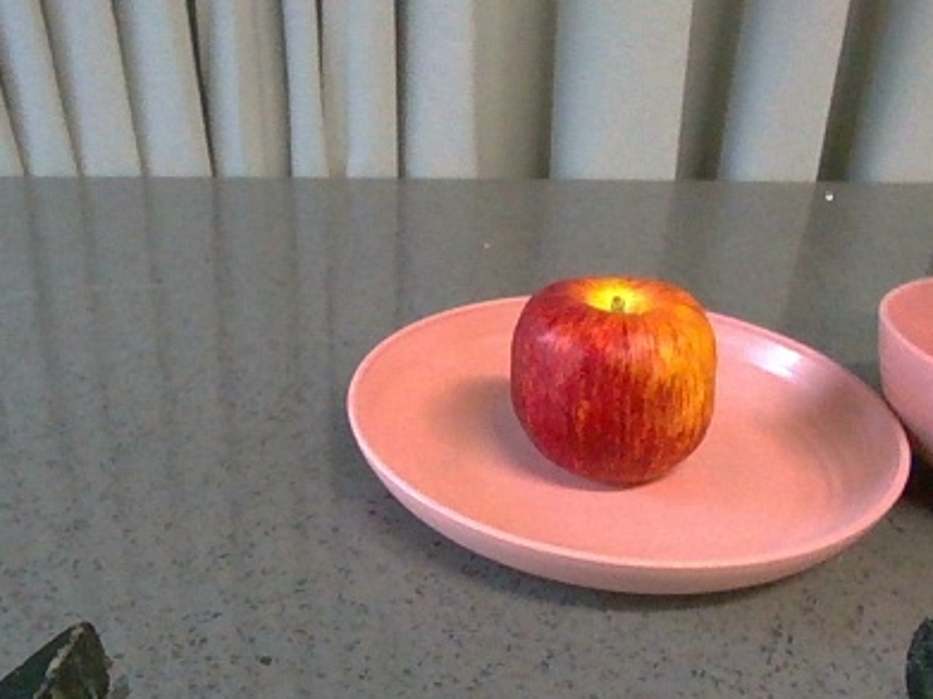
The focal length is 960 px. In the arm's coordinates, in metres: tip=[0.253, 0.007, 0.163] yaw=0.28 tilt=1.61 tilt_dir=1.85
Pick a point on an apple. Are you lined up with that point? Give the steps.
Apple: pixel (612, 378)
Spot straight below the gripper: below the image
Error right in the image ~ 0.057 m
Error up in the image ~ 0.190 m
Image right, in the arm's axes = (cos(yaw), sin(yaw)) = (cos(0.28), sin(0.28)) = (0.961, 0.276)
Image up, in the arm's axes = (-sin(yaw), cos(yaw)) = (-0.276, 0.961)
Move = error right * image right + error up * image up = 0.057 * (0.961, 0.276) + 0.190 * (-0.276, 0.961) = (0.002, 0.198) m
Goal = tip + move = (0.253, 0.007) + (0.002, 0.198) = (0.255, 0.205) m
Length of the move = sqrt(0.002**2 + 0.198**2) = 0.198 m
Lined up (within 0.02 m)? 0.198 >= 0.02, so no
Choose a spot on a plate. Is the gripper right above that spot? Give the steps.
Plate: pixel (786, 497)
Spot straight below the gripper: below the image
Error right in the image ~ 0.124 m
Error up in the image ~ 0.196 m
Image right, in the arm's axes = (cos(yaw), sin(yaw)) = (cos(0.28), sin(0.28)) = (0.961, 0.276)
Image up, in the arm's axes = (-sin(yaw), cos(yaw)) = (-0.276, 0.961)
Move = error right * image right + error up * image up = 0.124 * (0.961, 0.276) + 0.196 * (-0.276, 0.961) = (0.065, 0.223) m
Goal = tip + move = (0.253, 0.007) + (0.065, 0.223) = (0.318, 0.230) m
Length of the move = sqrt(0.065**2 + 0.223**2) = 0.232 m
Lined up (within 0.02 m)? 0.232 >= 0.02, so no
